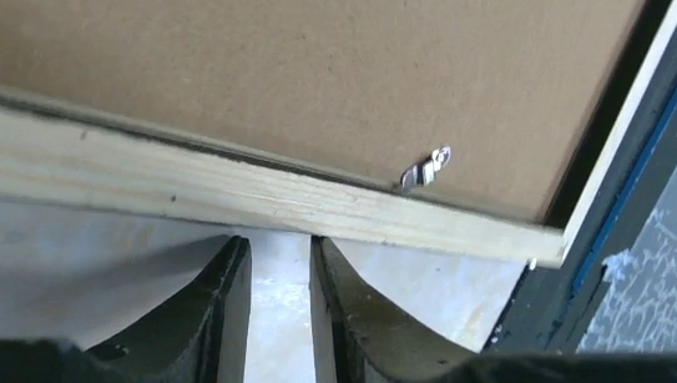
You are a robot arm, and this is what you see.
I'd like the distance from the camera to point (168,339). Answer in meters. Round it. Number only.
0.08
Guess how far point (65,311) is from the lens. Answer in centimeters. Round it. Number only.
12
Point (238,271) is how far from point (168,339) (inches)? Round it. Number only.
2
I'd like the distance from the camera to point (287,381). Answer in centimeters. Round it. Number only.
19
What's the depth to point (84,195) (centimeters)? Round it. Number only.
11
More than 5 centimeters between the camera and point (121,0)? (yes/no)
yes
